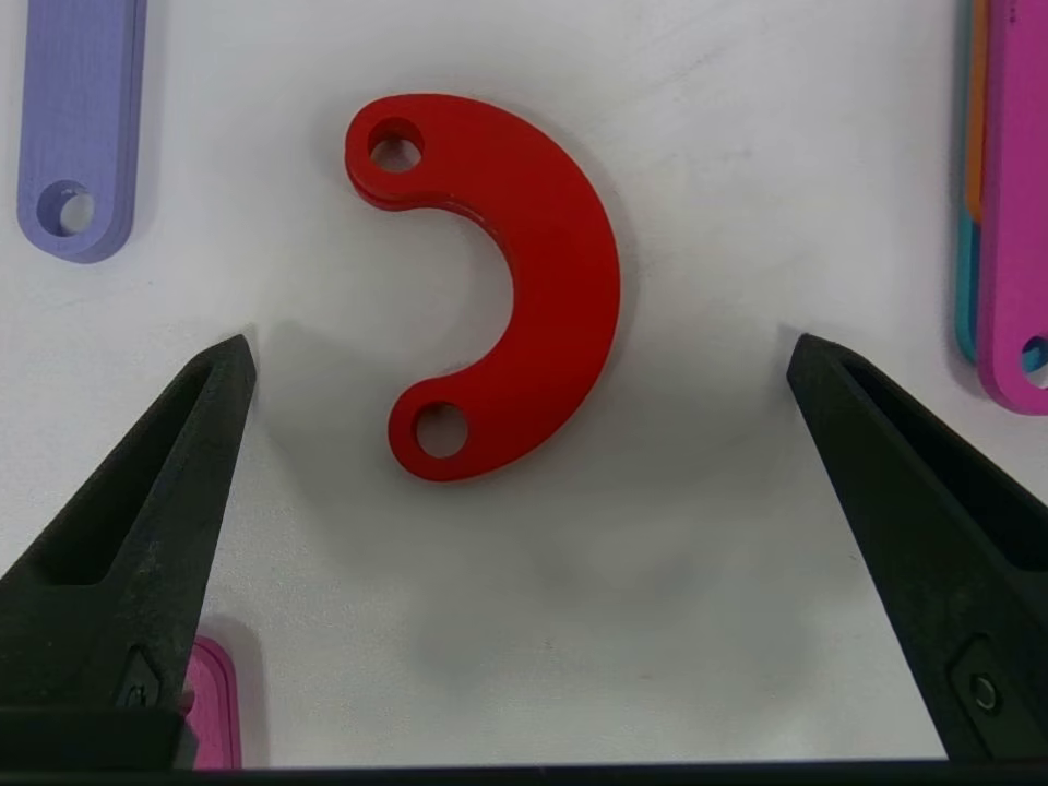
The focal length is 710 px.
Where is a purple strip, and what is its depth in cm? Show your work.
Pixel: (76, 131)
Opposite edges: (21, 126), (138, 133)
Size in the image = √((138 - 21)² + (133 - 126)²) = 117 px
Real size ≈ 2.0 cm
Distance from the camera = focal length × real size / size in the image = 710 × 2.0 / 117 = 12.1 cm
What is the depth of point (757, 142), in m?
0.129
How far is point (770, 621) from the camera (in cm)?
12.4
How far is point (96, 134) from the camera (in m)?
0.124
